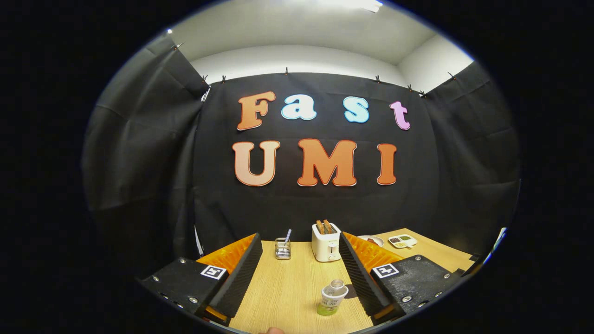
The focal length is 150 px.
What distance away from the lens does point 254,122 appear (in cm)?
92.2

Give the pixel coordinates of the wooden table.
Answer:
(283, 287)

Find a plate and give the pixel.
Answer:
[371,240]

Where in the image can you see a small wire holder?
(282, 248)

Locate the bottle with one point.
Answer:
(332, 298)

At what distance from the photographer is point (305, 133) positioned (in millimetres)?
924

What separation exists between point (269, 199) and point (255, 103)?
75.8 cm

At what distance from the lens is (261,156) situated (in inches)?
35.51

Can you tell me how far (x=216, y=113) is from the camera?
0.92 meters

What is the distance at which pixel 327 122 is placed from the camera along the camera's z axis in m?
0.94

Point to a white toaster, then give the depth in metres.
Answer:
(326, 242), 0.584 metres

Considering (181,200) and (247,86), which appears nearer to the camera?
(181,200)

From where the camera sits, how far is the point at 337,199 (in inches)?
35.10

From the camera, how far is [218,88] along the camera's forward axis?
3.066ft

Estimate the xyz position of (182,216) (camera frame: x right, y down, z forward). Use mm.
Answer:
(-758, 320, 714)

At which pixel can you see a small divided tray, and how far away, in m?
(403,240), 0.665 m

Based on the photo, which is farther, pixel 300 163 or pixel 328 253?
pixel 300 163

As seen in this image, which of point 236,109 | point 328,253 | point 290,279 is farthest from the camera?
point 236,109

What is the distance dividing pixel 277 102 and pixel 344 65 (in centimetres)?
84.0

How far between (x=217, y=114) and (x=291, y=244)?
111.9 cm

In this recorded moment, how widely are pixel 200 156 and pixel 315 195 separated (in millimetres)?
830

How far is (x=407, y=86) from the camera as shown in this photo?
1076 millimetres

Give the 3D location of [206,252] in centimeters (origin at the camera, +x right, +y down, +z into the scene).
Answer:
(-69.3, 66.8, 80.6)
